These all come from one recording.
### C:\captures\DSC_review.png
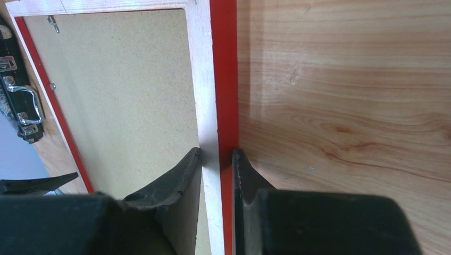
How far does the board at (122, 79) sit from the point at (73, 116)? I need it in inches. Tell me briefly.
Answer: Looks like 6.8 inches.
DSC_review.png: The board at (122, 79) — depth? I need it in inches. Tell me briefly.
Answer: Somewhere near 7.7 inches.
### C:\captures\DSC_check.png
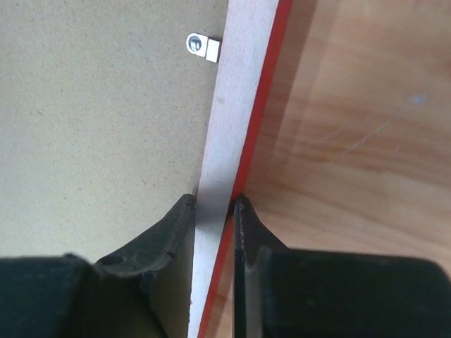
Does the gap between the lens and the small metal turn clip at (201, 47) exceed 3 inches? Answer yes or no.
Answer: yes
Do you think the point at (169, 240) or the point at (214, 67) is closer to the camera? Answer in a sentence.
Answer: It looks like the point at (169, 240) is nearer.
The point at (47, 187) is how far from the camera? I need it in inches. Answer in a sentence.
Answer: I'd say 8.2 inches.
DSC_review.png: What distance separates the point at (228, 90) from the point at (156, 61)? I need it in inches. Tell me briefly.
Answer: ~2.5 inches
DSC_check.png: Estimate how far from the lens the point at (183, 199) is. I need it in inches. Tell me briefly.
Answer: Approximately 5.4 inches.
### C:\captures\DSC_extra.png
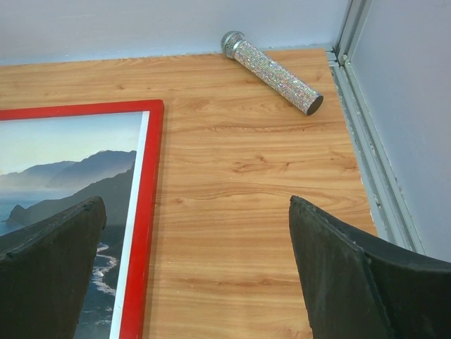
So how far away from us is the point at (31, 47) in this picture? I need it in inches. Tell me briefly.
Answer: Estimated at 23.8 inches.
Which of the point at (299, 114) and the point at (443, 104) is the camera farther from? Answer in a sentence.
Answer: The point at (299, 114) is more distant.
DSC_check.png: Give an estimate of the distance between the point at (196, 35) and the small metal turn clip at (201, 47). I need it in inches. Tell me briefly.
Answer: approx 0.2 inches
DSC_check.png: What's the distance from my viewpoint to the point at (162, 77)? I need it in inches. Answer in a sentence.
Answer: The point at (162, 77) sits about 5.4 inches away.
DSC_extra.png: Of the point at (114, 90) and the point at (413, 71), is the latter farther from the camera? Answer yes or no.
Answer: no
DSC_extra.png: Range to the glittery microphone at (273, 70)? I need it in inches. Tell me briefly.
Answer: 20.6 inches, roughly.
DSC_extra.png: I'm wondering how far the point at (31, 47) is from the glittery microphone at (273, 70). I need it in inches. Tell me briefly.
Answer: 19.8 inches or so.
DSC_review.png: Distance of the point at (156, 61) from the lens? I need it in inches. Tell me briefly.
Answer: Close to 6.2 inches.
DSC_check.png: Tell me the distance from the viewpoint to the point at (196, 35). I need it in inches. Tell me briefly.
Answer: About 4.7 inches.
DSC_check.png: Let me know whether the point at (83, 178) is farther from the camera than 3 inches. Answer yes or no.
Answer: yes
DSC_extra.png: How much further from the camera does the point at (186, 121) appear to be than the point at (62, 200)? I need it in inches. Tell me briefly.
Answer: About 3.5 inches.
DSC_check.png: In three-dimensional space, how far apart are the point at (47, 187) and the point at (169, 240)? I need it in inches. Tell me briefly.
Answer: Just about 6.3 inches.
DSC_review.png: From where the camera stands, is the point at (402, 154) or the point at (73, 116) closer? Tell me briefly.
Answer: The point at (402, 154), it seems.
